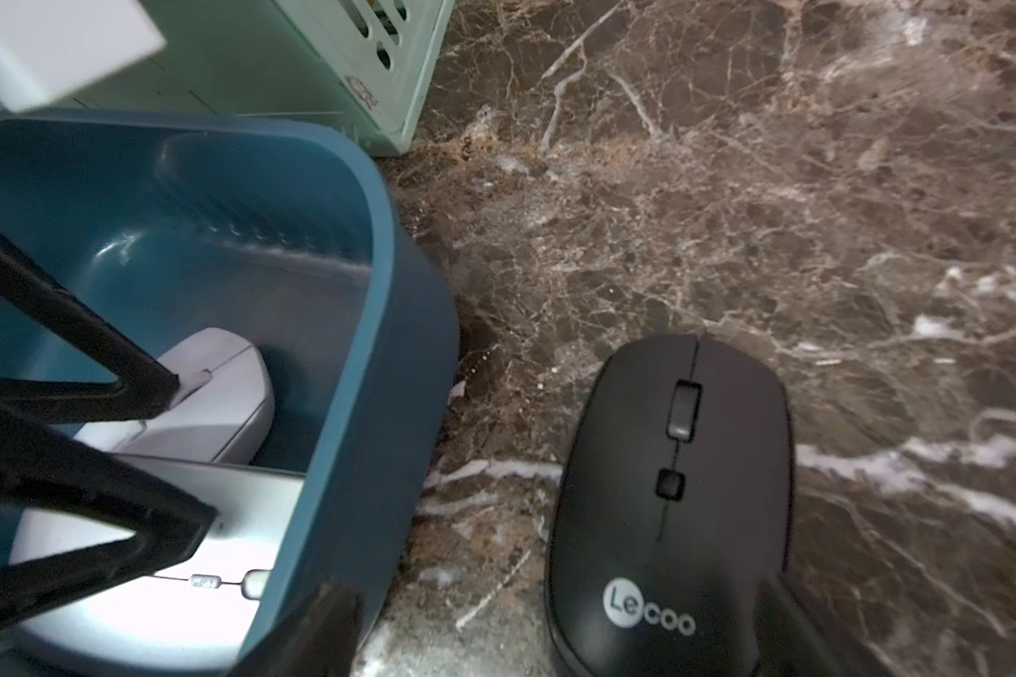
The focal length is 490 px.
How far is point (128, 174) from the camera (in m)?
0.206
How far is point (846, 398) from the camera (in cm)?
13.9
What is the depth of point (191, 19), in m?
0.166
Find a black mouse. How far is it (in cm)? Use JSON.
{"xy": [673, 513], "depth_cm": 11.6}
